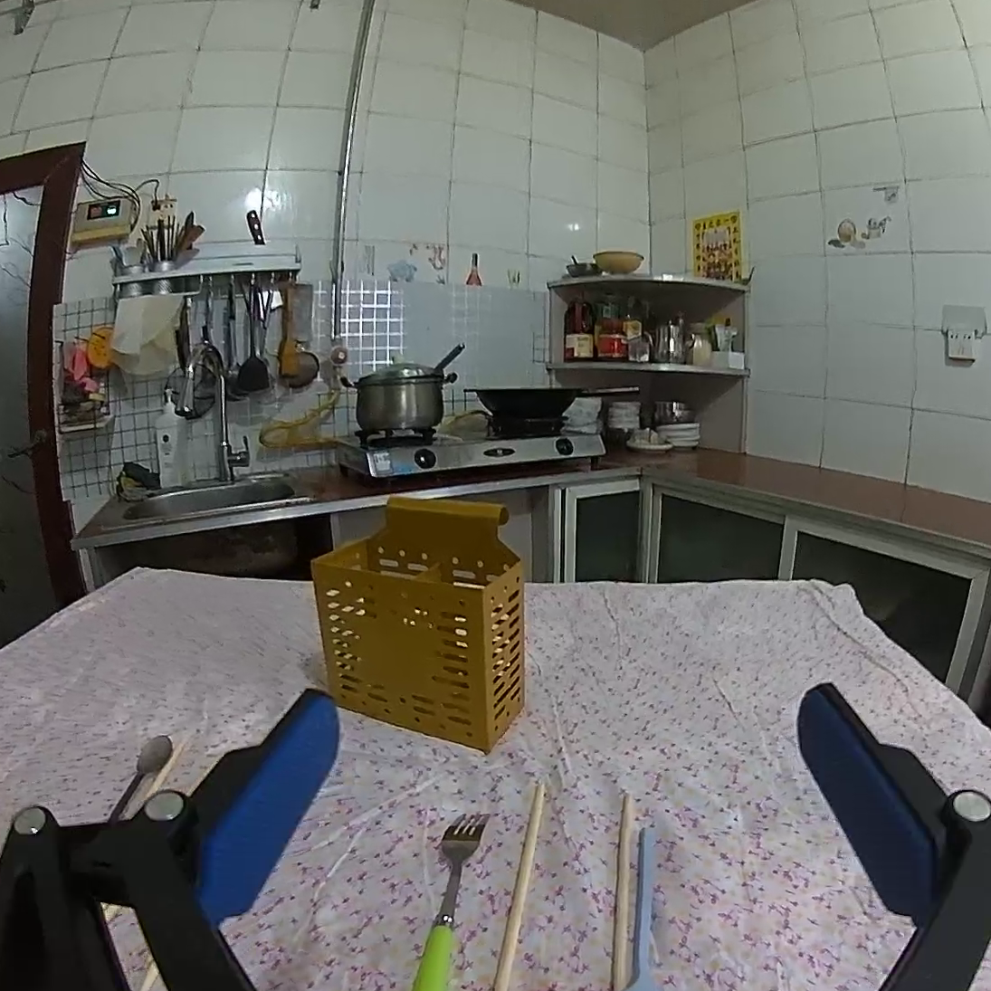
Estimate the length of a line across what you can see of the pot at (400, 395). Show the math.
Real span ≈ 18.5 cm
Edges: (402, 362), (420, 429)
Span in pixels = √((420 − 402)² + (429 − 362)²) = 69 px
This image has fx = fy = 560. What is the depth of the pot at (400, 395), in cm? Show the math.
Depth = focal length × real span / span in pixels = 560 × 18.5 / 69 = 150.1 cm
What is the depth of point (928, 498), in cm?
130.2
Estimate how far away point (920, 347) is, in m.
1.400
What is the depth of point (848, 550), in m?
1.162
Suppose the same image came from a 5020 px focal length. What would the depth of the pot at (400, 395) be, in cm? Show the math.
Depth = focal length × real span / span in pixels = 5020 × 18.5 / 69 = 1345.9 cm
